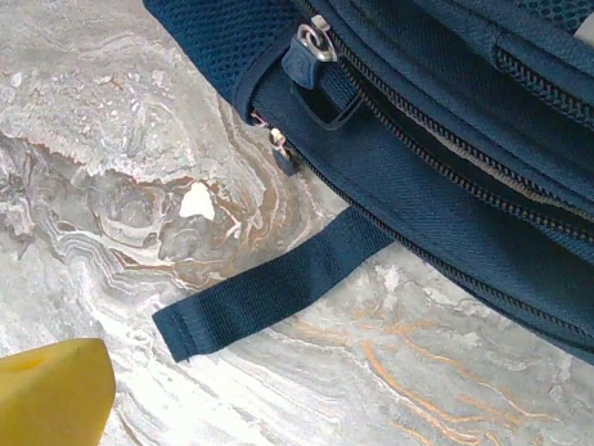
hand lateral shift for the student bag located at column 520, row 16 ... Right by 3.0 cm
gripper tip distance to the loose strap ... 11.5 cm
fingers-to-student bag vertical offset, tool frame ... Up by 5.8 cm
